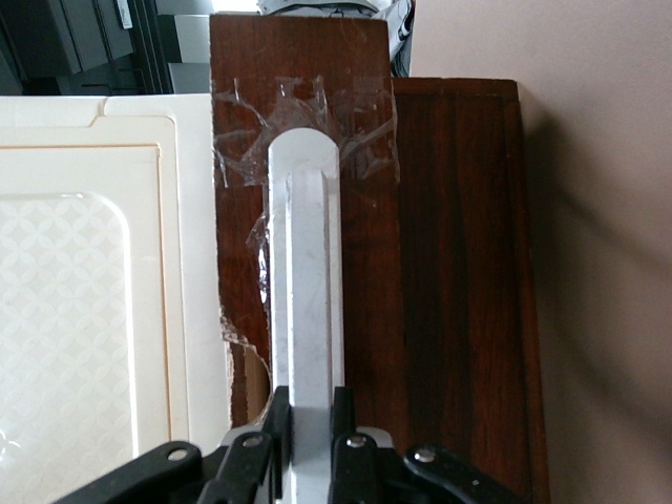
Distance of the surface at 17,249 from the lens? roughly 27 cm
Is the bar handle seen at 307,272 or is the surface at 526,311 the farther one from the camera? the surface at 526,311
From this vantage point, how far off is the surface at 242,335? roughly 18 cm
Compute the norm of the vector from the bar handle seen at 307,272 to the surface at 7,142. roughly 25 cm
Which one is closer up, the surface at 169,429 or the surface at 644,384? the surface at 644,384
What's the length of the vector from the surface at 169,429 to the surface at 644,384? roughly 28 cm
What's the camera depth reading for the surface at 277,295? roughly 16 cm
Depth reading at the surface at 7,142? roughly 27 cm
